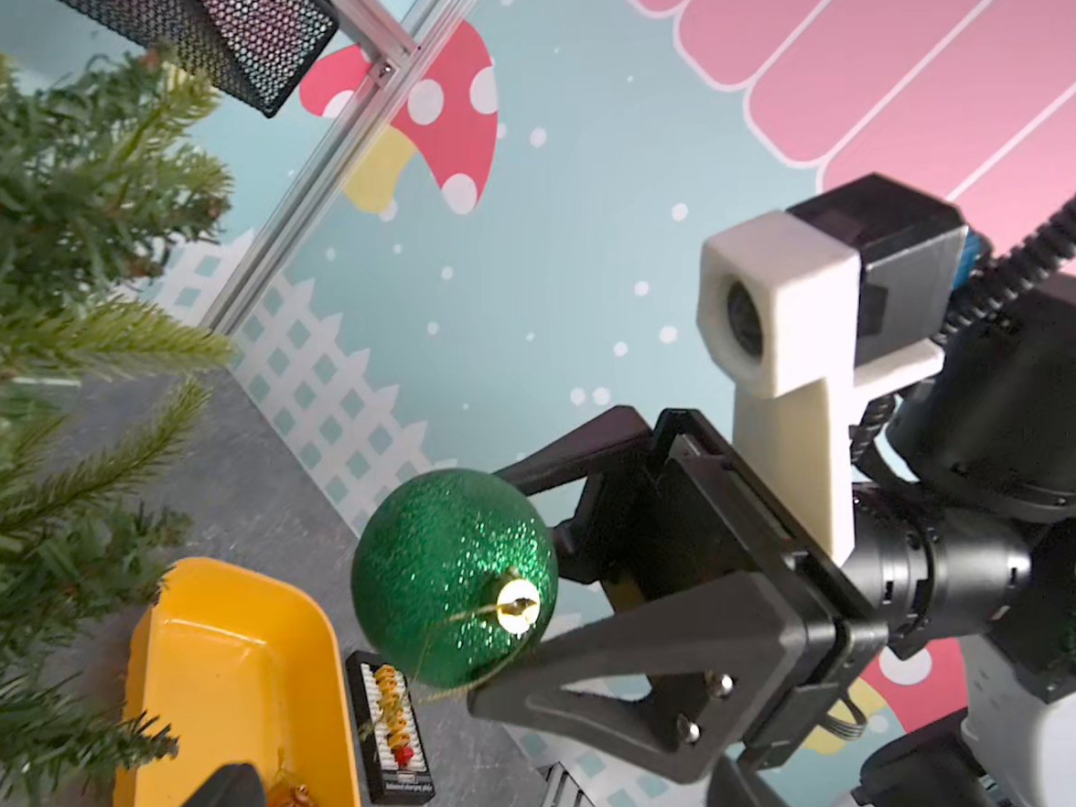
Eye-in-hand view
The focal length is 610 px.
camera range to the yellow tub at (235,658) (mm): 550
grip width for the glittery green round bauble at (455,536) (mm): 52
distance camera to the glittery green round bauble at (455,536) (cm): 14.6
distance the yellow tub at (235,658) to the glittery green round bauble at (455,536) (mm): 471
